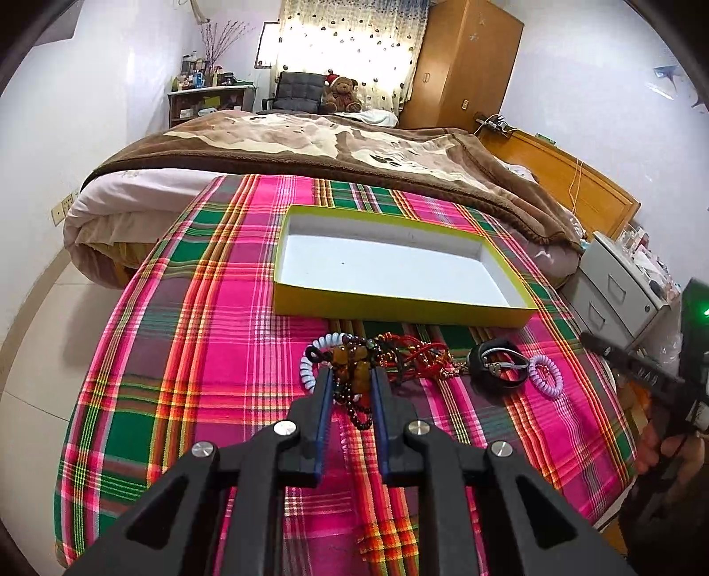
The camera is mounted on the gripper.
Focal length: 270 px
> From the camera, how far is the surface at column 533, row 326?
~29.1 centimeters
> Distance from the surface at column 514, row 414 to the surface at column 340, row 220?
~28.6 centimeters
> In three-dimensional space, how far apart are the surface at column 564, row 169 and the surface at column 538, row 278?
~137.9 centimeters
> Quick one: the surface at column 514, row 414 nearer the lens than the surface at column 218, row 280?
Yes
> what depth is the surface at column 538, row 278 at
~38.5 centimeters
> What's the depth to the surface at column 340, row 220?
~32.6 centimeters
